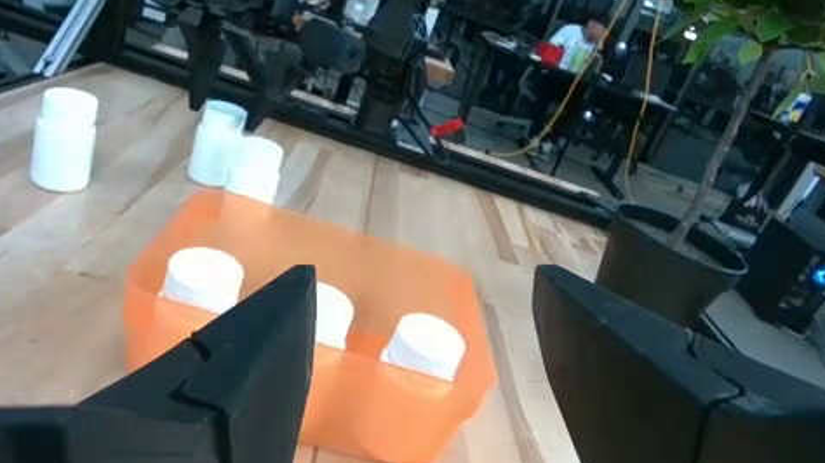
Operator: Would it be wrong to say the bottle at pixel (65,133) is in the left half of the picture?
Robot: no
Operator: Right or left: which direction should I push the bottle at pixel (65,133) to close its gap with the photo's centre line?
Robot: right
